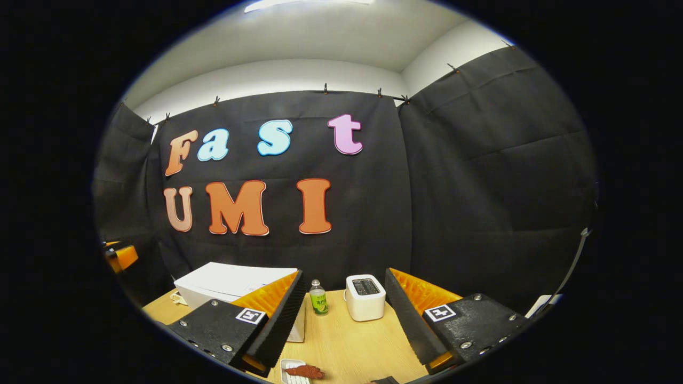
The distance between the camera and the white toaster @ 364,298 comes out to 45.8 centimetres.
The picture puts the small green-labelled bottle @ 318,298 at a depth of 50.9 centimetres.
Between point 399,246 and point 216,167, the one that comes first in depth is point 216,167.
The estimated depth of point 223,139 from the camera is 74.0 centimetres.
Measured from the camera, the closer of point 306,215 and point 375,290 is point 375,290.
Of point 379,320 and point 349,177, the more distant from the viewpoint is point 349,177.
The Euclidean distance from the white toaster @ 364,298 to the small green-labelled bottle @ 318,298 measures 17.5 centimetres.
